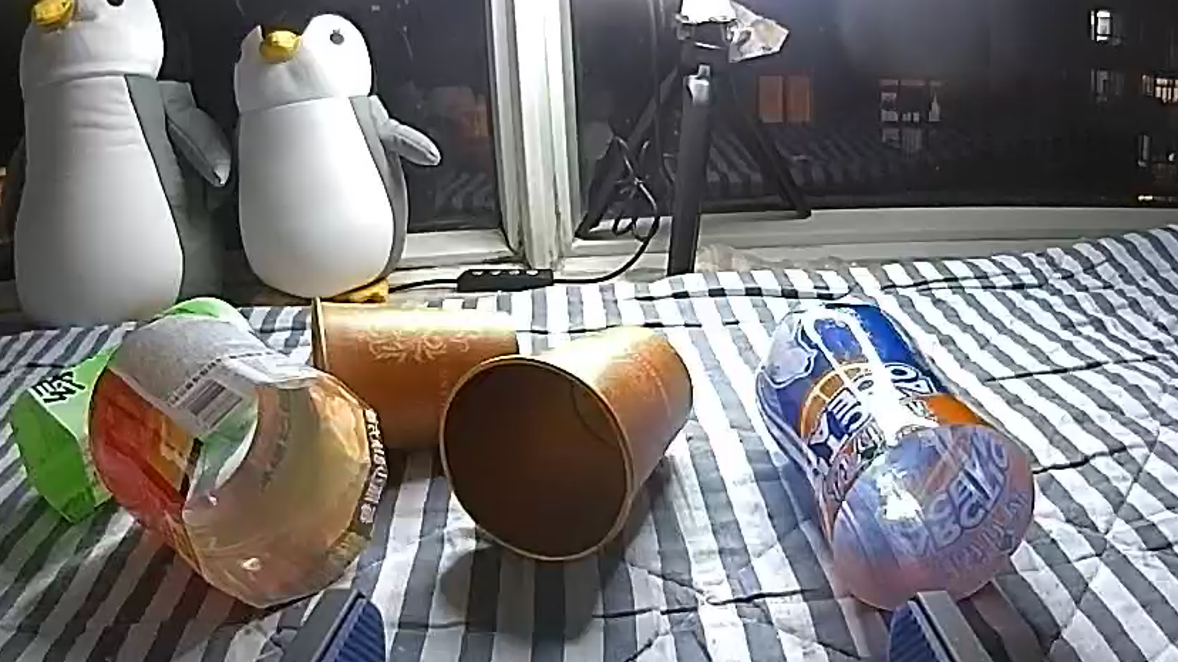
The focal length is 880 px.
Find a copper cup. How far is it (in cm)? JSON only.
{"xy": [403, 358], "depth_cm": 34.4}
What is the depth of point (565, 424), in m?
0.324
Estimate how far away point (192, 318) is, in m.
0.303
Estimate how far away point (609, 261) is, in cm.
65.7
